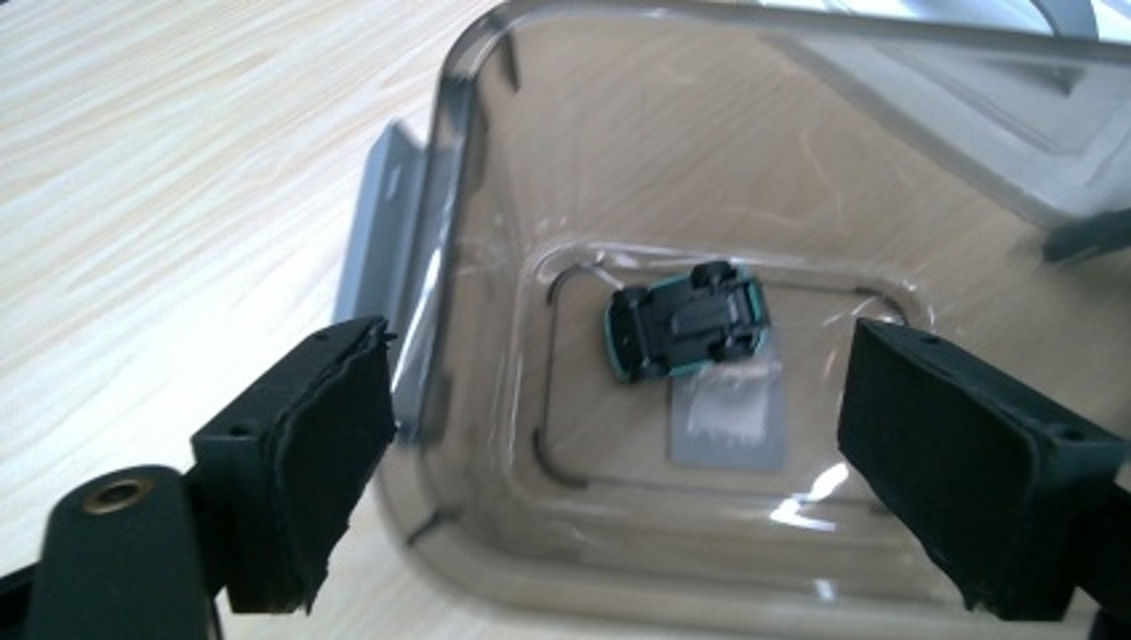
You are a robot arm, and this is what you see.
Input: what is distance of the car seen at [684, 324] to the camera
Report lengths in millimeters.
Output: About 234 mm from the camera.
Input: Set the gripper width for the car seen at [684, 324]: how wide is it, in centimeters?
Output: 3.8 cm wide.
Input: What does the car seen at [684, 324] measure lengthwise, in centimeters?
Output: I'd guess 6.9 cm.
